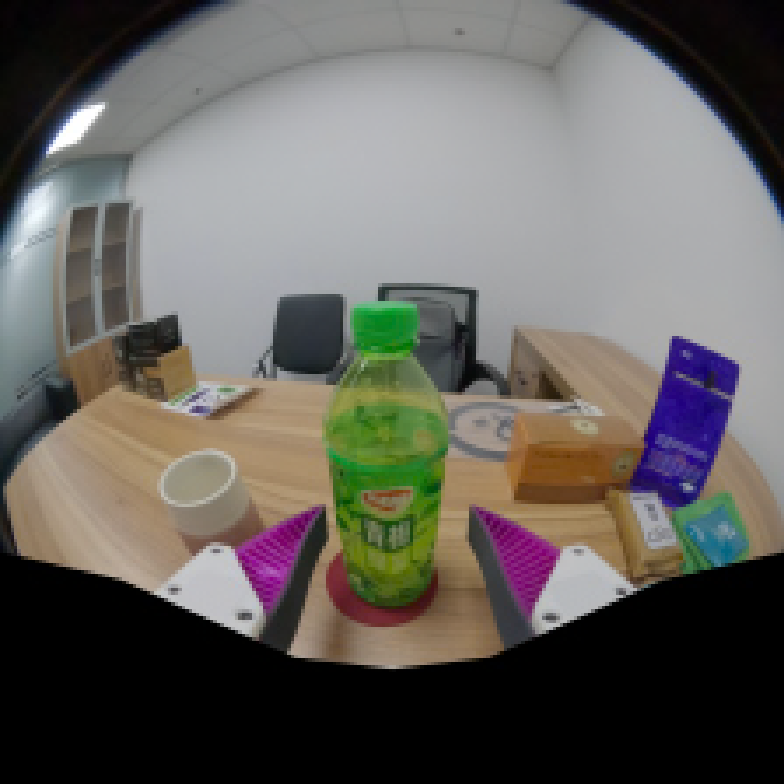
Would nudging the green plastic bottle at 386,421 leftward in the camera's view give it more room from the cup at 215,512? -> no
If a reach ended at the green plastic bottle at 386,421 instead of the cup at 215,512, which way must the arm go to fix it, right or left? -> left
